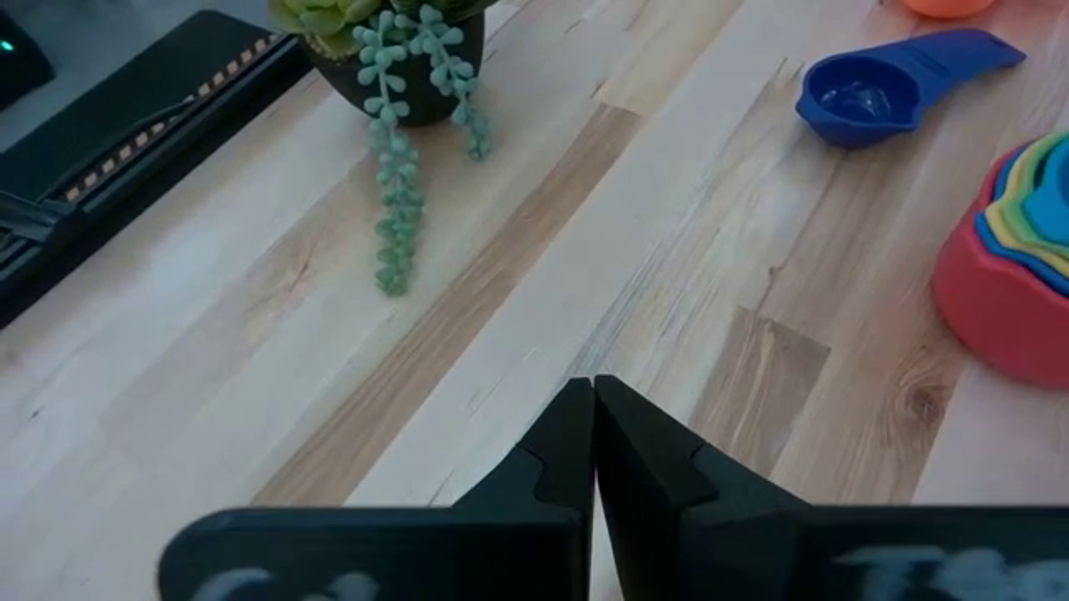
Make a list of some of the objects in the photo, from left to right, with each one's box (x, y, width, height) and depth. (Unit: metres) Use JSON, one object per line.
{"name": "potted succulent plant", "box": [269, 0, 227, 295], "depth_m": 0.268}
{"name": "blue measuring scoop", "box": [795, 28, 231, 121], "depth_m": 0.266}
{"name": "colorful stacking cups", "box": [932, 134, 137, 253], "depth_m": 0.175}

